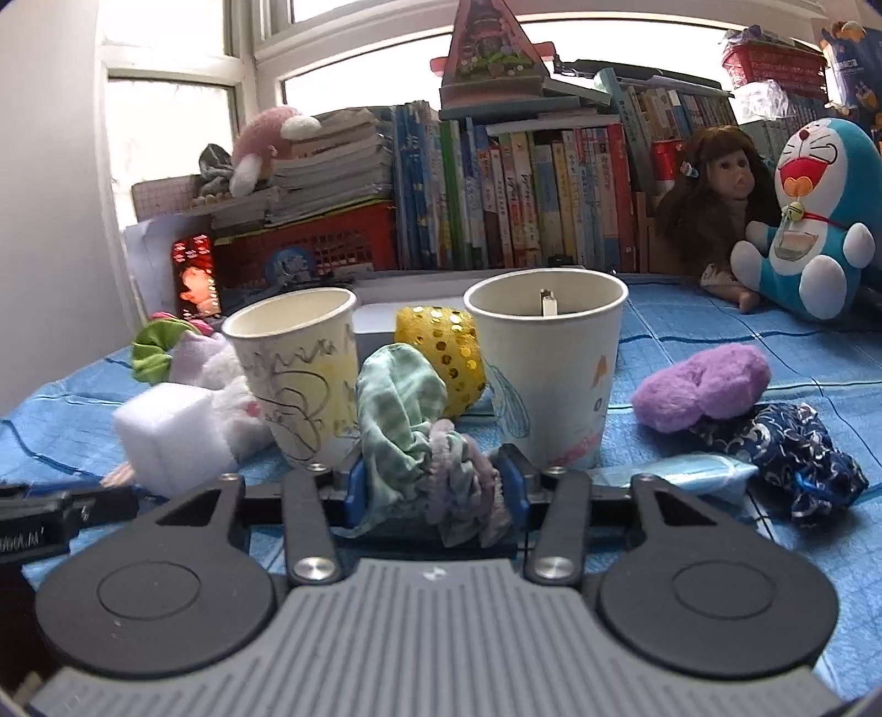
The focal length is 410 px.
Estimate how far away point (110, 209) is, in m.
0.464
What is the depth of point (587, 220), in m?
0.573
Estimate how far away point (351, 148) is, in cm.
54.7
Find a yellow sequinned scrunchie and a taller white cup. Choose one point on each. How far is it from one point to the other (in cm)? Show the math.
Yellow sequinned scrunchie: at (446, 359), depth ≈ 24.2 cm
Taller white cup: at (551, 375), depth ≈ 16.3 cm
Offset in the image plane ≈ 4.1 cm
Depth offset = 24.2 − 16.3 = 7.9 cm
Distance = √(offset in the image plane² + depth offset²) = √(4.1² + 7.9²) = 8.9 cm
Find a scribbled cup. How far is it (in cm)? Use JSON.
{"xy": [300, 375], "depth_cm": 19.2}
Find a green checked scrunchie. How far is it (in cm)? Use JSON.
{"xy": [397, 418], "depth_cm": 14.1}
